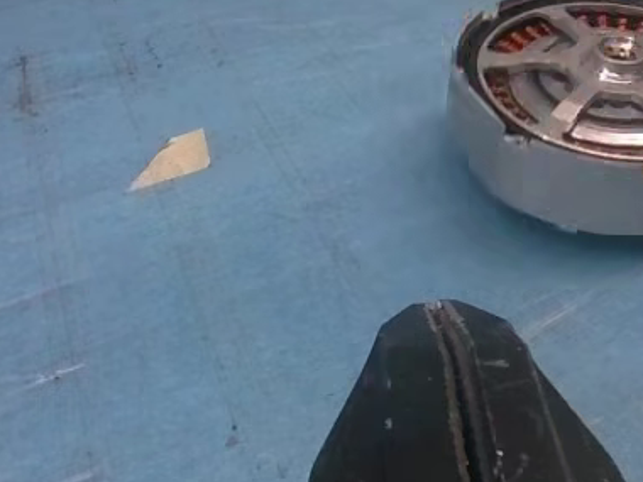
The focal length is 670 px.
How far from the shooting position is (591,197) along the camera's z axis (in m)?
0.168

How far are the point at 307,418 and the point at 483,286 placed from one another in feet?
0.188

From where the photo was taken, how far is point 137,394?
16.5 centimetres

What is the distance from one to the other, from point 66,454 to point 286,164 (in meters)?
0.113

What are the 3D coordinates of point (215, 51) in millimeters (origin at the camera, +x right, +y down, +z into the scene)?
(-45, -81, 294)

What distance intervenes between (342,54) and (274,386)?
0.526 feet

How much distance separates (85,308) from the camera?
0.190 metres

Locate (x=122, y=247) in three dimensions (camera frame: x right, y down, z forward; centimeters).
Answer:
(-6.0, 0.2, 20.7)

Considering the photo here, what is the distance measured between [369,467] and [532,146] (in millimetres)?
125

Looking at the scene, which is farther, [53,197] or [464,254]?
[53,197]

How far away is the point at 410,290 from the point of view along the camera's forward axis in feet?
0.575

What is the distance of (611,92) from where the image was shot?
0.582 ft

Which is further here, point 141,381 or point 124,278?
point 124,278

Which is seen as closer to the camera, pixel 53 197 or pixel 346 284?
pixel 346 284

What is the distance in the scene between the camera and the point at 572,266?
0.172 meters

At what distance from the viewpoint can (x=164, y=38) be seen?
0.311m

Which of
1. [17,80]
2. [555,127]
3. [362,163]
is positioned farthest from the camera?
[17,80]

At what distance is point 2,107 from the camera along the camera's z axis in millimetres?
287

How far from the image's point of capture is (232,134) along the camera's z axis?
24.5 centimetres

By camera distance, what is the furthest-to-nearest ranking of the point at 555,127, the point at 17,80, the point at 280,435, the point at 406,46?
the point at 17,80 > the point at 406,46 > the point at 555,127 > the point at 280,435

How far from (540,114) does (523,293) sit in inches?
1.96

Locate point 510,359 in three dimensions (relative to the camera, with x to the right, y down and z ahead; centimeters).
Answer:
(2.2, 1.4, 7.7)

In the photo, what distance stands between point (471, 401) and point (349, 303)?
0.105 meters
